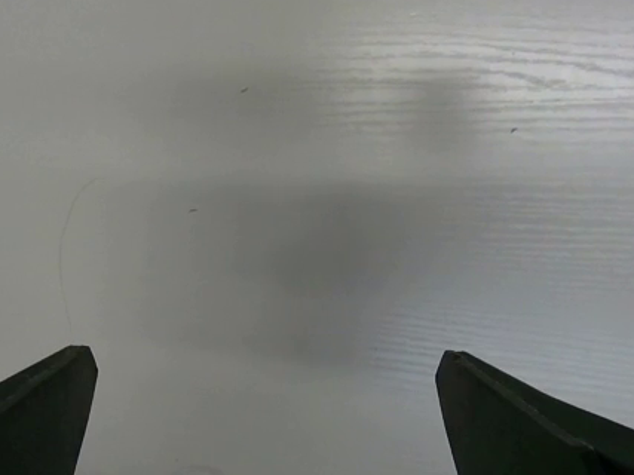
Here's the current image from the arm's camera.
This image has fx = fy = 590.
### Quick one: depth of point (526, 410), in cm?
Depth: 10.2 cm.

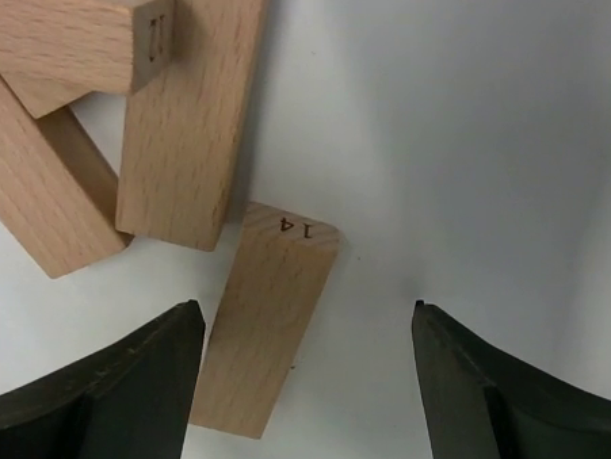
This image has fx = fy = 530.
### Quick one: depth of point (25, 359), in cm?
Depth: 17.4 cm.

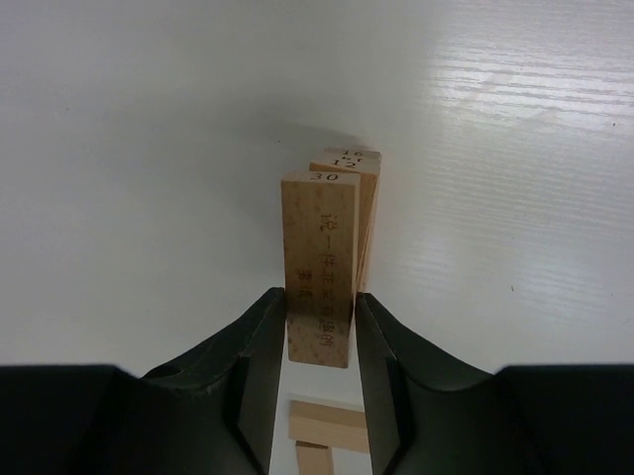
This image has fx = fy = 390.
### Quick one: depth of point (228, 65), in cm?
Depth: 19.7 cm.

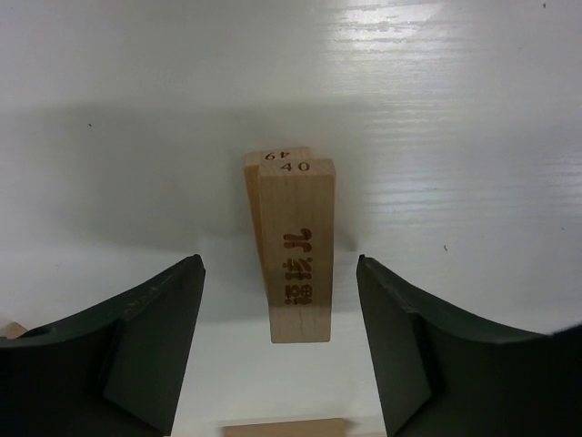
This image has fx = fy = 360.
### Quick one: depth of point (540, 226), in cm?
Depth: 15.4 cm.

